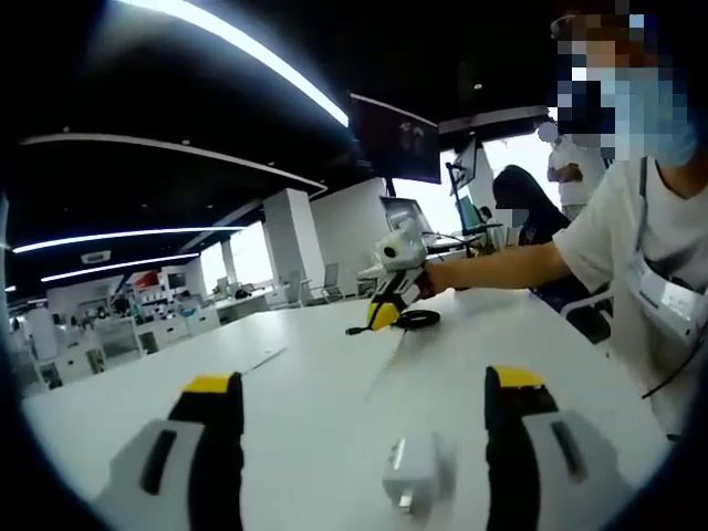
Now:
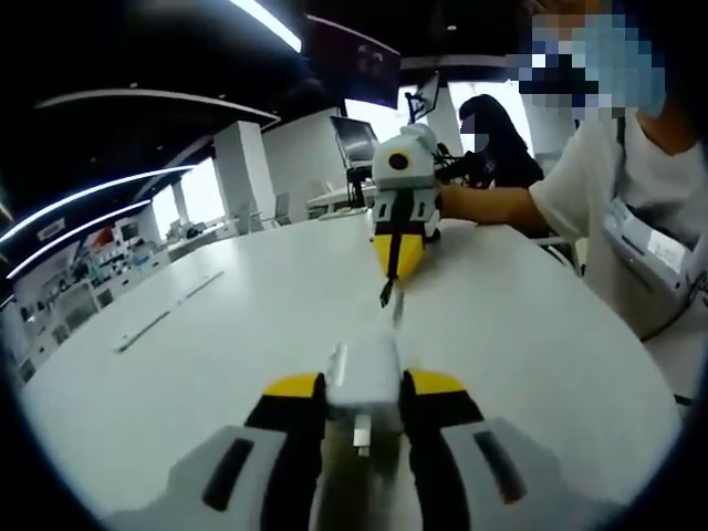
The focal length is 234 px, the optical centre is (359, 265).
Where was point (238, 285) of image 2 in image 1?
[305, 365]
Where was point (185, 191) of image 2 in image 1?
[233, 251]
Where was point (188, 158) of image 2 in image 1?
[238, 220]
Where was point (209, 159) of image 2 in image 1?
[258, 223]
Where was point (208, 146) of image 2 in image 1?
[257, 210]
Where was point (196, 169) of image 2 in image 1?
[245, 231]
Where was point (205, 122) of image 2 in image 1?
[254, 187]
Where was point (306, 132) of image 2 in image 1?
[353, 202]
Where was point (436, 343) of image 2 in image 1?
[481, 422]
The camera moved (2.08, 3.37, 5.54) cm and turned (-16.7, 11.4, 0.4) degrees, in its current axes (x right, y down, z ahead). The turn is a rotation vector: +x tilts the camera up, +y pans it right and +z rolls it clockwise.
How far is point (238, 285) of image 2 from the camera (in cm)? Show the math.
Match in image 1: (305, 365)
Lens distortion: too large to triangulate
Estimated depth ≈ 35.3 cm
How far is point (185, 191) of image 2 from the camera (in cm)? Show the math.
Match in image 1: (233, 251)
Lens distortion: too large to triangulate
Estimated depth ≈ 480.1 cm
